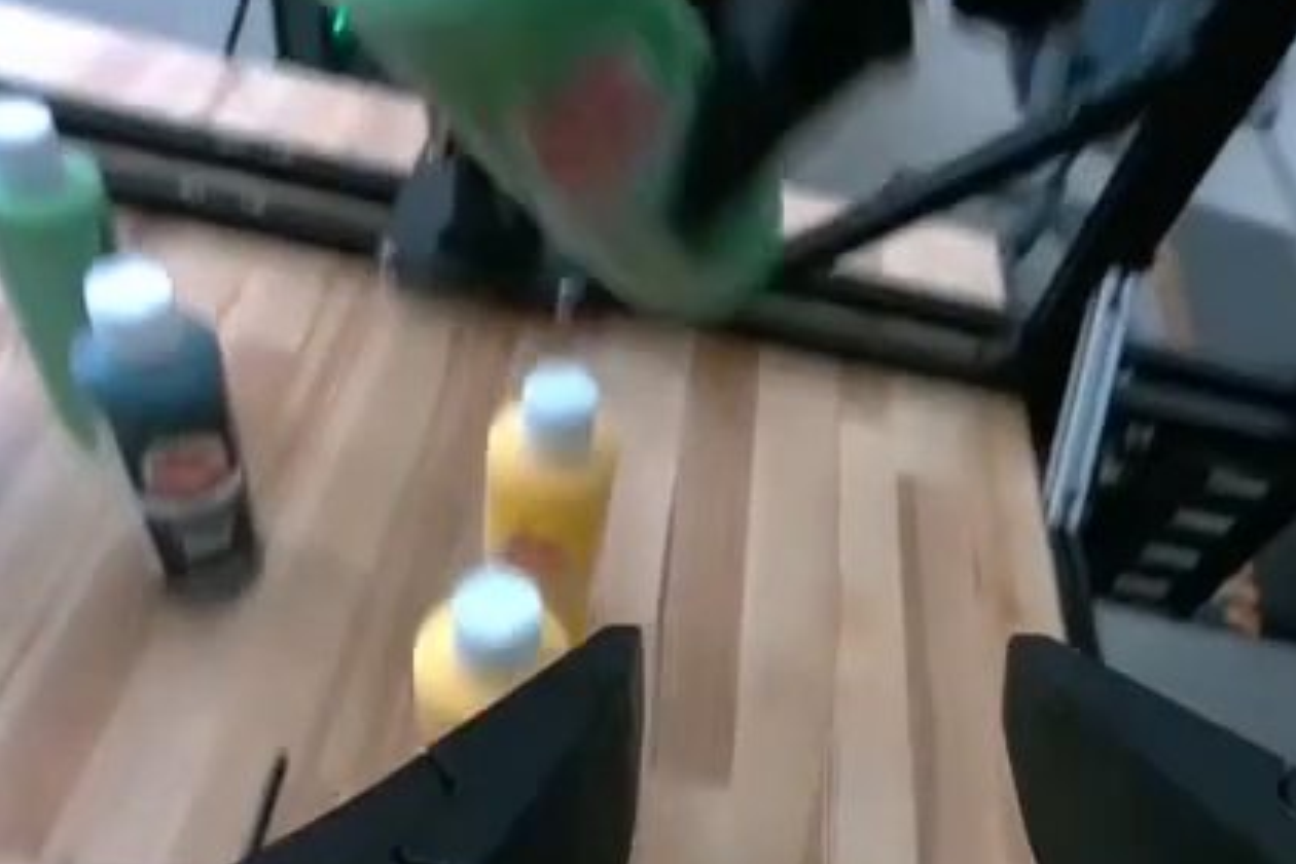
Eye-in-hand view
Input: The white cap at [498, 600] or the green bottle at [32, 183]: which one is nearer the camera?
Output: the white cap
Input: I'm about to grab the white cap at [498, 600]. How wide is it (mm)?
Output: approximately 25 mm
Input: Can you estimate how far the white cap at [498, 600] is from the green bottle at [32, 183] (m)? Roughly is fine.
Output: approximately 0.28 m
